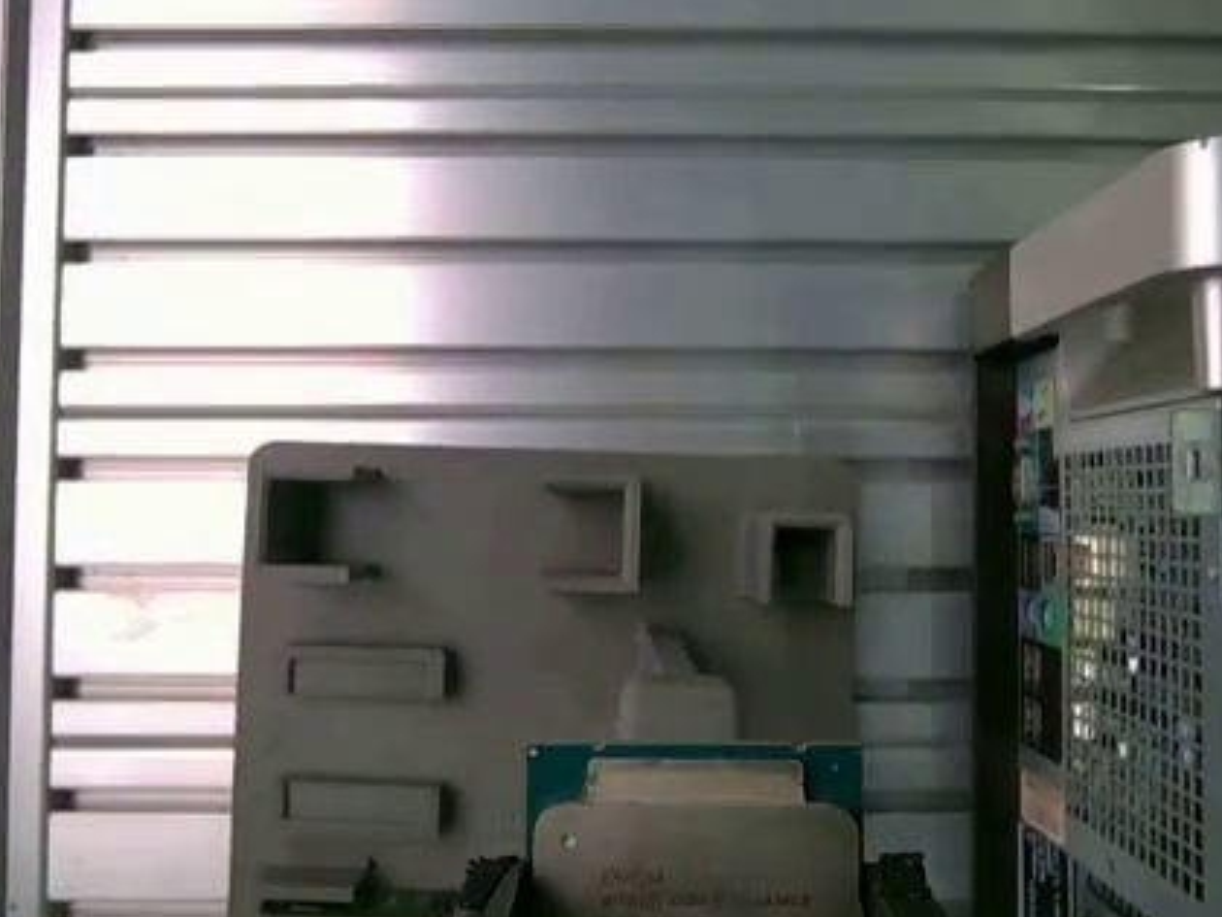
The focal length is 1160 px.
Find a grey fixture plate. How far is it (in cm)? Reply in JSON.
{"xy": [426, 609], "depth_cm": 40.9}
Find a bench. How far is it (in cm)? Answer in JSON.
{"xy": [571, 27], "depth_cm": 42.7}
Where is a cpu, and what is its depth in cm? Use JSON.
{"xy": [696, 903], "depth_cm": 14.9}
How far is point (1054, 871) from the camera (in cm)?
38.2
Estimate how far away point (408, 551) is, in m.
0.41
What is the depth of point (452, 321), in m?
0.42
